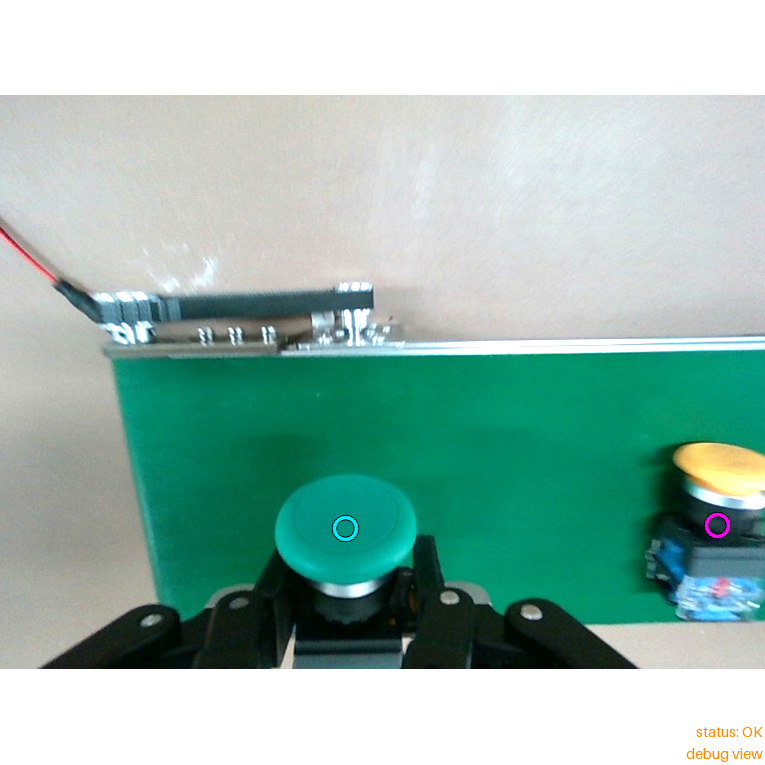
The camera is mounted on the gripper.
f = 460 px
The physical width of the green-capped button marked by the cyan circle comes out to 40 mm.
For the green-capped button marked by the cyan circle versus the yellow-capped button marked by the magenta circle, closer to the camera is the green-capped button.
